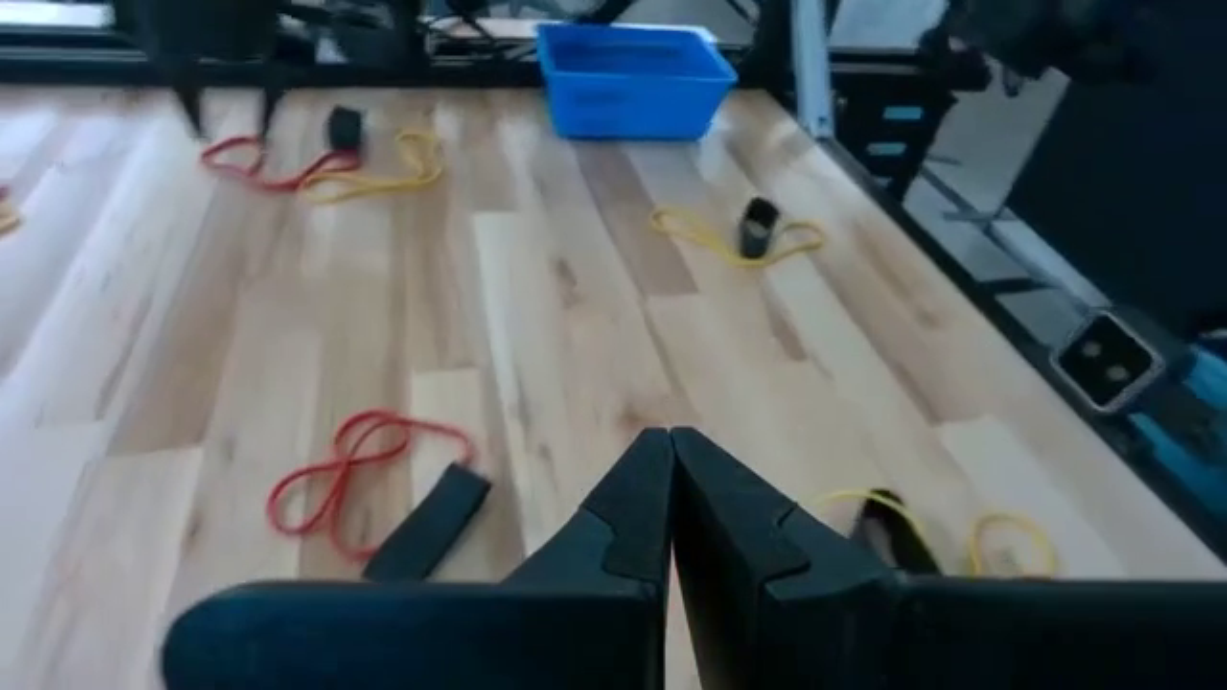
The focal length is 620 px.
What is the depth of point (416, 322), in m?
0.34
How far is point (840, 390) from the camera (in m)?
0.34
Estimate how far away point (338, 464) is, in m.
0.27
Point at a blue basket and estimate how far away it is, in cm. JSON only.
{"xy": [637, 79], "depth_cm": 47.7}
